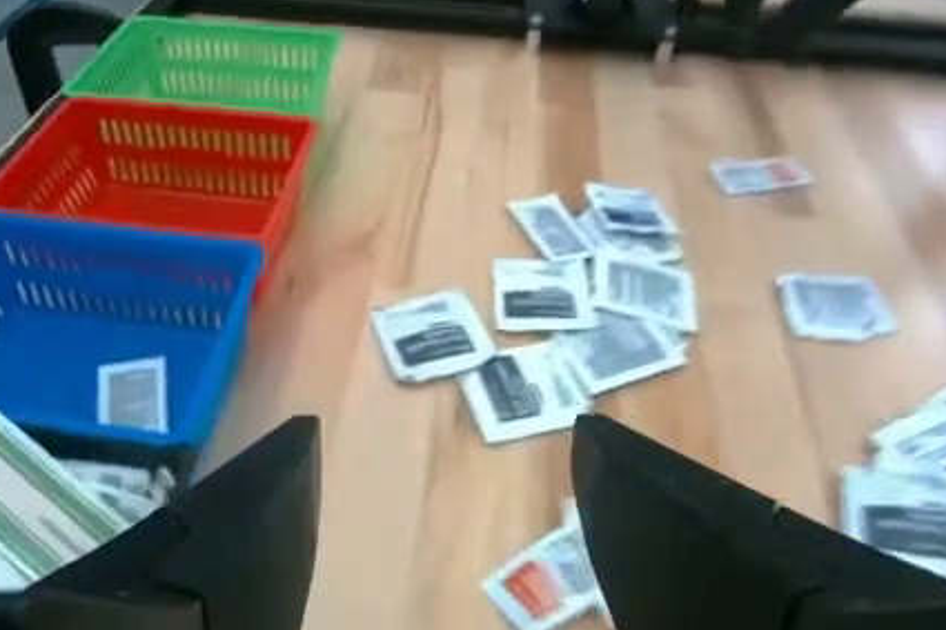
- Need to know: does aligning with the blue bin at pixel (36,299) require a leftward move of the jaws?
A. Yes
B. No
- A
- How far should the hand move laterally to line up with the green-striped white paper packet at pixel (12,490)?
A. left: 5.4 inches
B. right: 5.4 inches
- A
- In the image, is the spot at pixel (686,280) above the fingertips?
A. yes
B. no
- A
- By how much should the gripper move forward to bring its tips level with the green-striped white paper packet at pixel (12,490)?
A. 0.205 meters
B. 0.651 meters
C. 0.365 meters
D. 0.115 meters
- D
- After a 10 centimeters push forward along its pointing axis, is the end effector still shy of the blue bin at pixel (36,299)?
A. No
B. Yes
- B
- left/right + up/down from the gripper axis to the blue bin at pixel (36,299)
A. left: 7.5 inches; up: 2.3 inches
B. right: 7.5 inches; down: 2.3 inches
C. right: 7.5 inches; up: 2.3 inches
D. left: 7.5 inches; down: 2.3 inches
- D
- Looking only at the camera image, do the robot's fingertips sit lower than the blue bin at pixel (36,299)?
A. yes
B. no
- A
